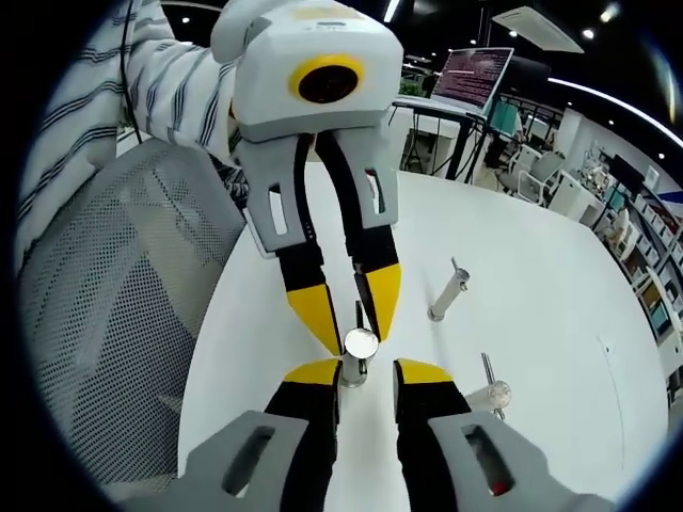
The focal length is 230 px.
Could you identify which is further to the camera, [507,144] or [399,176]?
[507,144]

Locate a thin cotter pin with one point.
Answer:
(359, 312)

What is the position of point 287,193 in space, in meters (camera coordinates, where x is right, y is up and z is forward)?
(-0.034, 0.033, 0.105)

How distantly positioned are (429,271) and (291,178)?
0.671 feet

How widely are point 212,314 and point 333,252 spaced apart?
0.152 m

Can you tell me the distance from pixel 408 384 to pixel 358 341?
4.6 cm

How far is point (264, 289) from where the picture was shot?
215 mm

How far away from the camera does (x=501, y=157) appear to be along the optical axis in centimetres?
302.3

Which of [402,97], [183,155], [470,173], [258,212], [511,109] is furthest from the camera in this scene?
[470,173]

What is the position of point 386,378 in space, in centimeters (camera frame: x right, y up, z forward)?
(2.5, -9.5, 16.7)

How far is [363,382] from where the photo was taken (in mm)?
159

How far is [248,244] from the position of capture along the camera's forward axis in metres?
0.258

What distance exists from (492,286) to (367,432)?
228mm

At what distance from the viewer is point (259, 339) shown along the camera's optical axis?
176 millimetres

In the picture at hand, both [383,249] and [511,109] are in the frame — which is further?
[511,109]

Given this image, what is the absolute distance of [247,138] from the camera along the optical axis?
9.0cm

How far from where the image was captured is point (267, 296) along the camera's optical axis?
0.210 meters

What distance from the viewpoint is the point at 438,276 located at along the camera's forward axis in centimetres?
25.7
